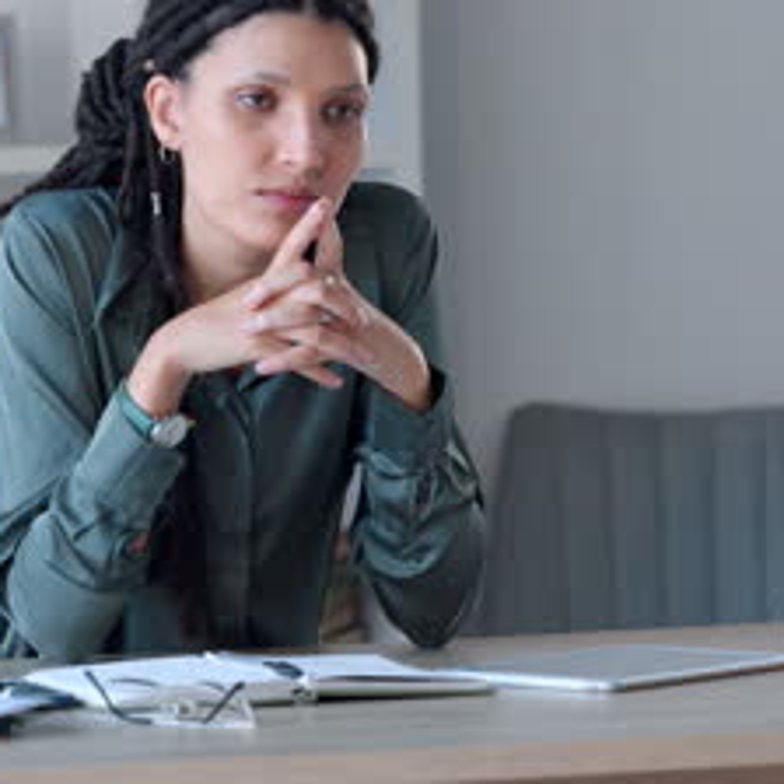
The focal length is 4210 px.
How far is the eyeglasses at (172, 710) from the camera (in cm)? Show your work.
Edges: (96, 694), (252, 707)
Physical size: about 13.8 cm
Size in the image = sqrt((252 - 96)^2 + (707 - 694)^2) = 157 px
Distance = focal length * physical size / size in the image = 4210 * 13.8 / 157 = 370.1 cm
